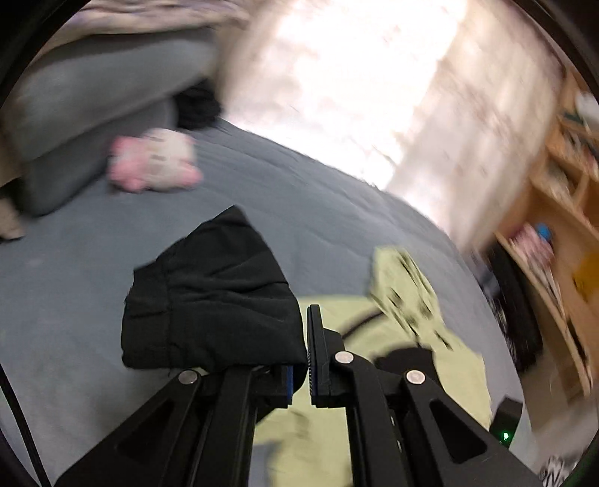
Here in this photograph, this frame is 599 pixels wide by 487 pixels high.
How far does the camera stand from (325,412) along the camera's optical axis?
0.242 meters

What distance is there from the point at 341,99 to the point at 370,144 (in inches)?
11.80

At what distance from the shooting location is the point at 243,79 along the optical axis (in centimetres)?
93.2

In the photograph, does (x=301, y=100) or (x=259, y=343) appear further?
(x=301, y=100)

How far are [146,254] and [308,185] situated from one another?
60.3 cm

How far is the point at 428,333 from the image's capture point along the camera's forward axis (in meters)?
0.448

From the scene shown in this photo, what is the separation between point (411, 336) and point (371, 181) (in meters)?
1.058

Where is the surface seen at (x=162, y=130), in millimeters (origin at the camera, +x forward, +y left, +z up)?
(423, 328, 287)

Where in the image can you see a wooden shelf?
(562, 209)

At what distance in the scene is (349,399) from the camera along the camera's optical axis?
0.202ft

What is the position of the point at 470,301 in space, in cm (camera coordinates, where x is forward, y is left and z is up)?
(69.5, -67.1, -20.2)

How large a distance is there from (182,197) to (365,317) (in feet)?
1.534

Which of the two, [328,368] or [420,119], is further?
[420,119]

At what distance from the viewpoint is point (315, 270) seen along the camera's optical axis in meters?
0.478

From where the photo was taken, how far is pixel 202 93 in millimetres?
781

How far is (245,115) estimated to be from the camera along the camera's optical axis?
1070mm

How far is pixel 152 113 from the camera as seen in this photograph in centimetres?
44.9

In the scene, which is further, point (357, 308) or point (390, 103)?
point (390, 103)
